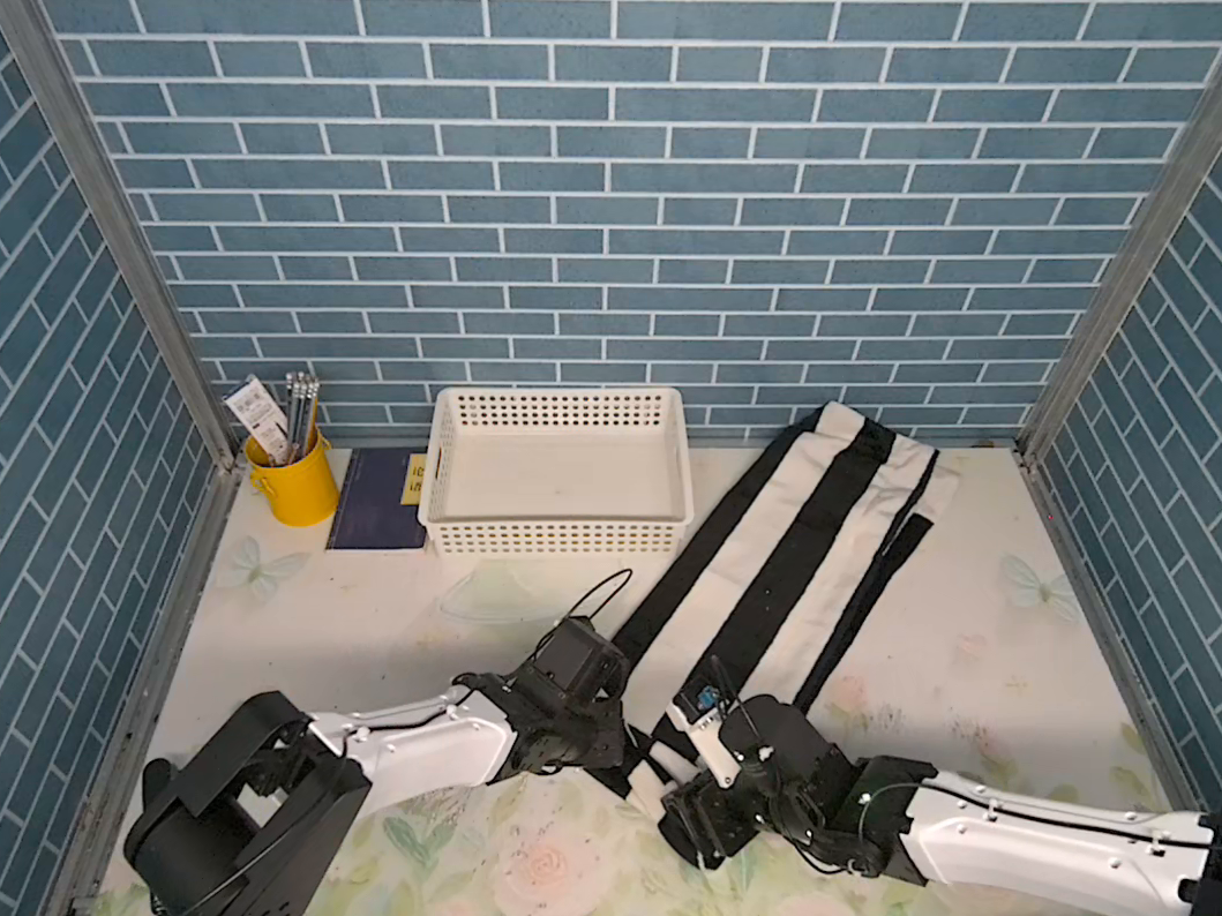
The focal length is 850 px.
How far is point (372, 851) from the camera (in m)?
0.86
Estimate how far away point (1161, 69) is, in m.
0.87
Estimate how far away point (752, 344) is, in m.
1.13
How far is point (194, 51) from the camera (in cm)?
85.3
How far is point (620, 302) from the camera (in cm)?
107.9
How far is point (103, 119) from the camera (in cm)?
90.3
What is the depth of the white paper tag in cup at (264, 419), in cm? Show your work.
Opposite edges: (239, 385), (290, 453)
Real size ≈ 10.2 cm
Size in the image = √((290 − 239)² + (453 − 385)²) = 85 px
Depth = focal length × real size ÷ size in the image = 850 × 10.2 ÷ 85 = 102.0 cm
